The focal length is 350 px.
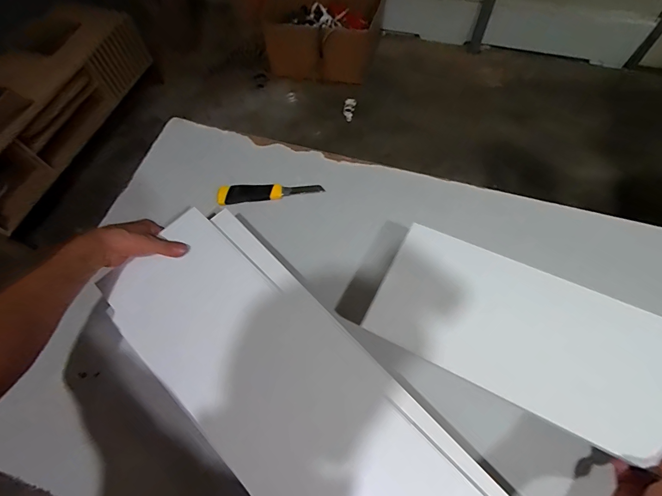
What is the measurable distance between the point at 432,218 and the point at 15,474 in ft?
2.68

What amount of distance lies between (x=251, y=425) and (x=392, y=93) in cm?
202.1

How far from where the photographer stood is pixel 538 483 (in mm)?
488

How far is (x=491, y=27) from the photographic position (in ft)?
7.27

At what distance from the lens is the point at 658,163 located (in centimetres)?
167.1

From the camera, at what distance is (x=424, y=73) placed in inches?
82.97

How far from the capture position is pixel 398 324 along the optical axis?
52.4 centimetres

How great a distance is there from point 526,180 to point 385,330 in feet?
6.21

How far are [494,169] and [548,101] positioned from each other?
0.46m

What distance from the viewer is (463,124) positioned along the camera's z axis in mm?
2141

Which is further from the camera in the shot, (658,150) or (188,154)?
(658,150)

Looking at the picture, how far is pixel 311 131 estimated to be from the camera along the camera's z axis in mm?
1988

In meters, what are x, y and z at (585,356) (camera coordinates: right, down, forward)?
(0.362, 0.154, 0.503)

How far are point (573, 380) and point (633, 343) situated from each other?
10.1 centimetres

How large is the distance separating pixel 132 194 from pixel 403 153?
5.703ft

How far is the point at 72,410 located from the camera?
1.918ft

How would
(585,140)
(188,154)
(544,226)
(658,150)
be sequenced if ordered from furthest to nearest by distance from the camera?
(585,140), (658,150), (188,154), (544,226)

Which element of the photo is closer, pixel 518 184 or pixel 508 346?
pixel 508 346

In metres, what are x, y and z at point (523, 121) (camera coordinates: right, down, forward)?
(1.115, -0.735, 2.052)

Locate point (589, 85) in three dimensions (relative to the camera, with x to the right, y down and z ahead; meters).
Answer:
(1.544, -0.973, 2.116)

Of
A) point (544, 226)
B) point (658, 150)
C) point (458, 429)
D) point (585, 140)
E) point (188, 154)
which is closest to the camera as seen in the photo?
point (458, 429)

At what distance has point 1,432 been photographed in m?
0.56

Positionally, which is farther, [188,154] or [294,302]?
[188,154]
